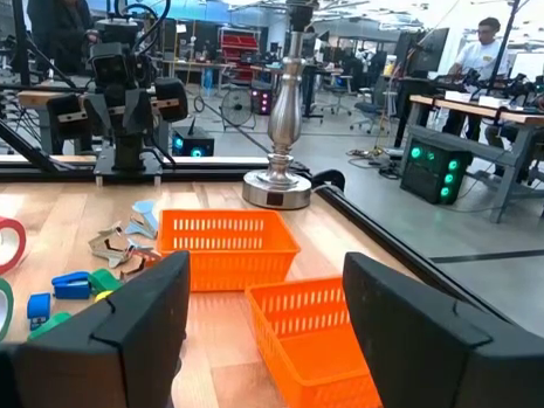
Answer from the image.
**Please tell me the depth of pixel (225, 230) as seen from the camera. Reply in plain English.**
The depth is 0.49 metres.

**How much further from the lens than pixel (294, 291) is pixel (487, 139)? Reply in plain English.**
3.28 metres farther.

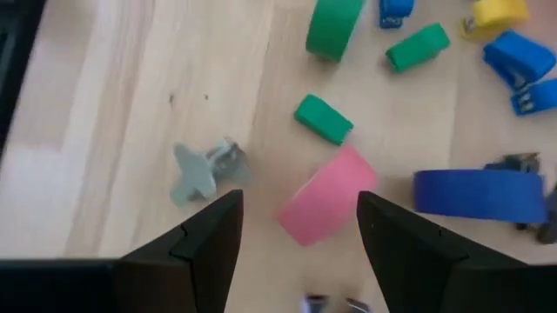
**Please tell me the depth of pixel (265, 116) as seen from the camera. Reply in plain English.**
The depth is 0.20 metres.

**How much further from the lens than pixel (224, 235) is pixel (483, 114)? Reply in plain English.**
0.12 metres farther.

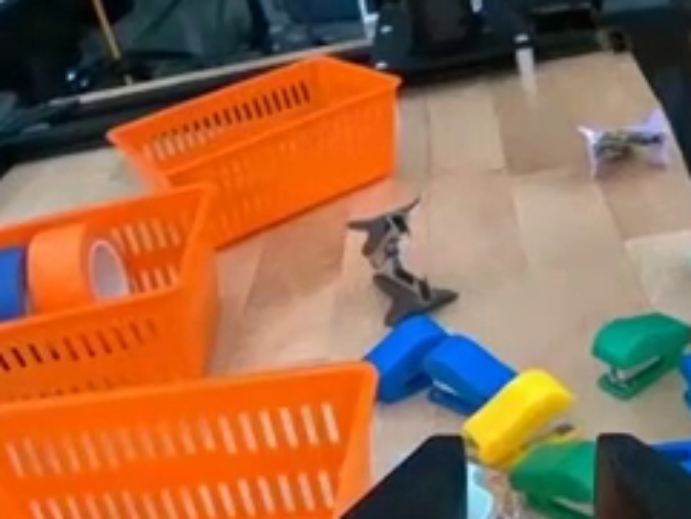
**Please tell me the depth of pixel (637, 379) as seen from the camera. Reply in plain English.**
The depth is 0.34 metres.

